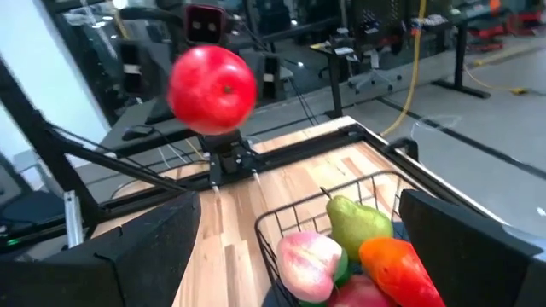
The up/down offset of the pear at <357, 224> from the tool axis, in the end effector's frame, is 15.3 cm down.
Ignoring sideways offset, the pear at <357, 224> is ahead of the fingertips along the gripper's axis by 20.1 cm.
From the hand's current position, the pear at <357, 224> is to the right.
